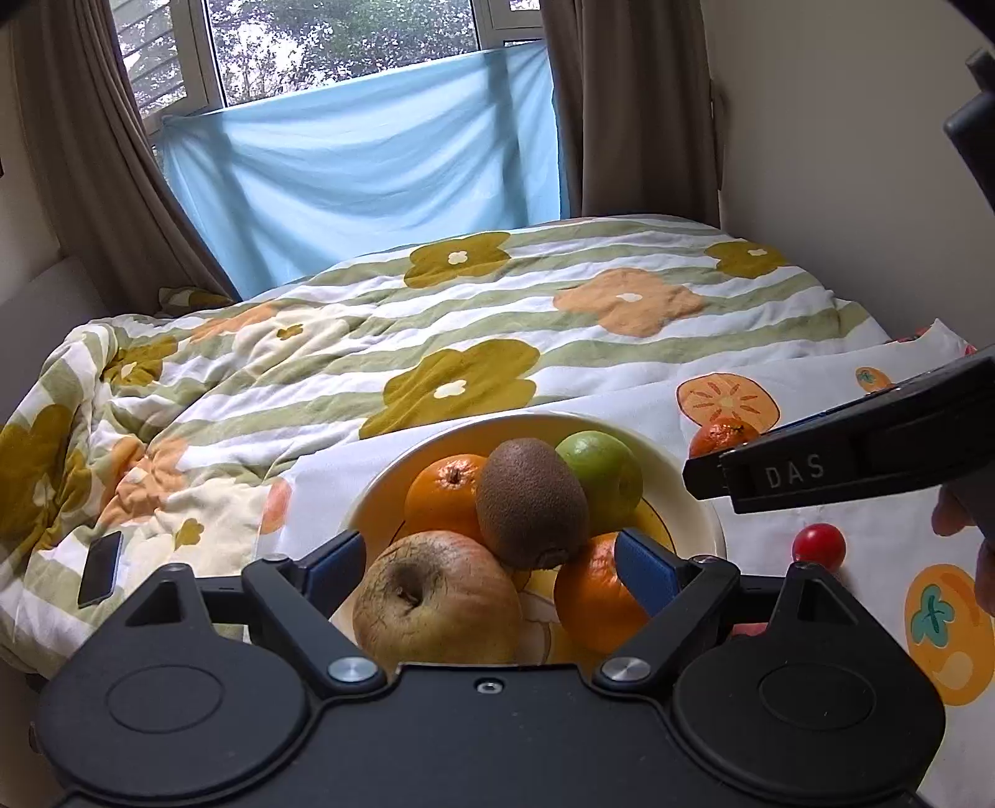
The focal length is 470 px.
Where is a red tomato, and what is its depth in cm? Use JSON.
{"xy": [820, 542], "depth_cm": 19.8}
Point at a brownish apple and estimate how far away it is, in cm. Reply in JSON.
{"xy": [436, 598], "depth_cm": 16.6}
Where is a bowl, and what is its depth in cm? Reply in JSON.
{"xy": [671, 517], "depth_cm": 23.8}
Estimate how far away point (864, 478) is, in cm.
7.3
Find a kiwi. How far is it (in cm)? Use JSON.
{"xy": [530, 498], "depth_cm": 19.5}
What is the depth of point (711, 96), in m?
1.053
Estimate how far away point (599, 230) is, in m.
1.095
